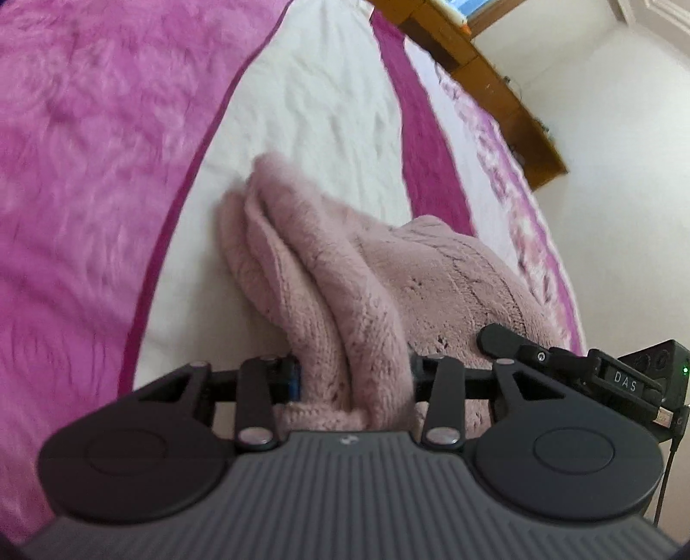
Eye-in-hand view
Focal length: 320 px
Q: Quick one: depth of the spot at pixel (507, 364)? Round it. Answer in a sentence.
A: From the lens, the spot at pixel (507, 364) is about 4 in away.
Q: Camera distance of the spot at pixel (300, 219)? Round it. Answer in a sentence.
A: The spot at pixel (300, 219) is at a depth of 6 in.
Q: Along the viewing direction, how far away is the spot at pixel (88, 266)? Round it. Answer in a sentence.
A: The distance between the lens and the spot at pixel (88, 266) is 5 in.
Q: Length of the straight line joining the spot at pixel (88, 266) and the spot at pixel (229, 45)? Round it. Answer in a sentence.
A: The distance of the spot at pixel (88, 266) from the spot at pixel (229, 45) is about 14 in.
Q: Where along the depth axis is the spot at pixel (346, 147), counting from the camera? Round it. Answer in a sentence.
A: The spot at pixel (346, 147) has a depth from the camera of 16 in.
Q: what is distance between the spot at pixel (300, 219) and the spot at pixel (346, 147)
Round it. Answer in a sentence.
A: In the real scene, the spot at pixel (300, 219) and the spot at pixel (346, 147) are separated by 11 in, point to point.
